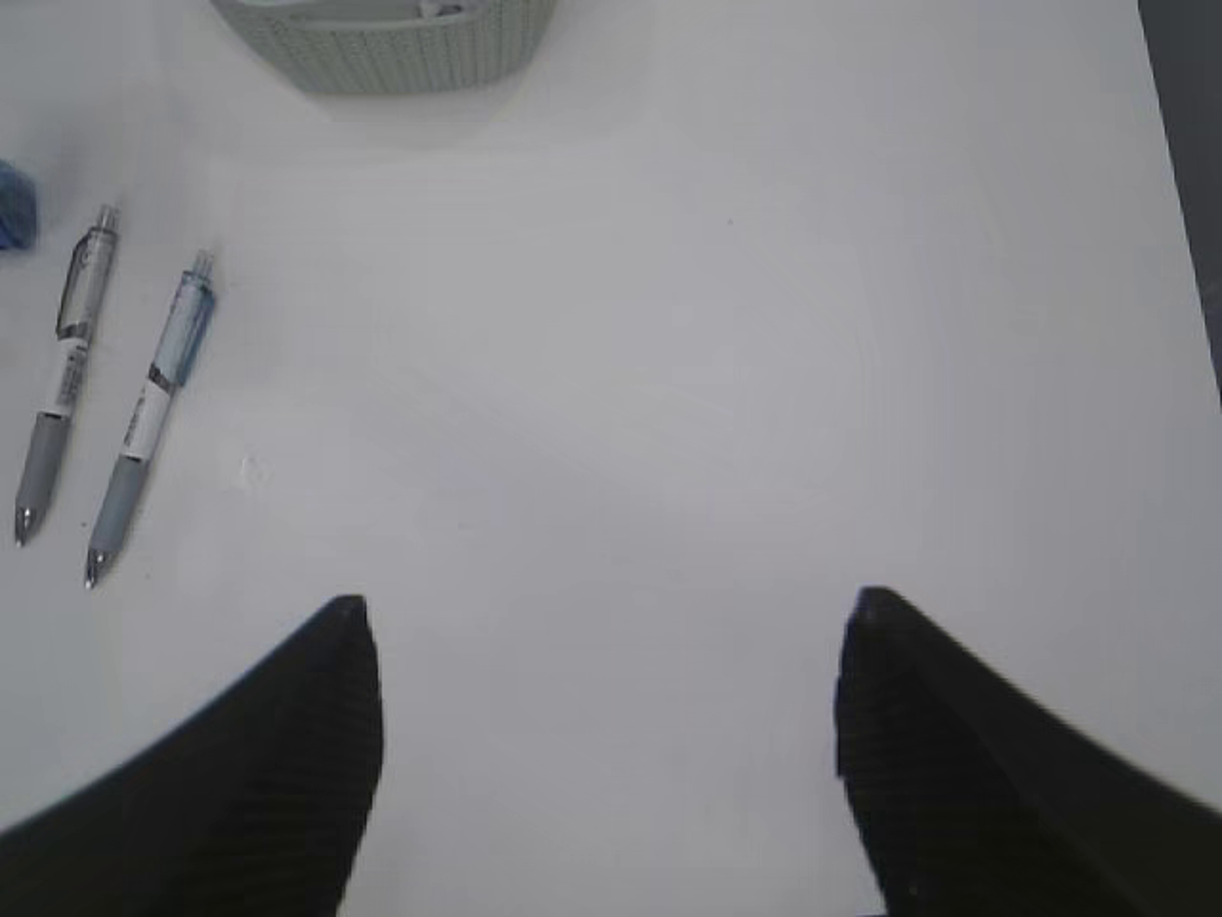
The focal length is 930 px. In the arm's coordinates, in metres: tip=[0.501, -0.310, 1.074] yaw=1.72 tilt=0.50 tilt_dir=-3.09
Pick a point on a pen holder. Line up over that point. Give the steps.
Pen holder: at (333, 46)
Where the gripper would land: (561, 527)
Offset right in the image ≈ -0.091 m
Offset up in the image ≈ 0.196 m
Image right, in the arm's axes = (cos(yaw), sin(yaw)) = (cos(1.72), sin(1.72)) = (-0.149, 0.989)
Image up, in the arm's axes = (-sin(yaw), cos(yaw)) = (-0.989, -0.149)
Move = offset right × image right + offset up × image up = -0.091 × (-0.149, 0.989) + 0.196 × (-0.989, -0.149) = (-0.180, -0.119) m
Target = tip + move = (0.501, -0.310) + (-0.180, -0.119) = (0.321, -0.429) m
Length of the move = √((-0.180)² + (-0.119)²) = 0.216 m
Lined up already (within 0.02 m)? 0.216 ≥ 0.02, so no
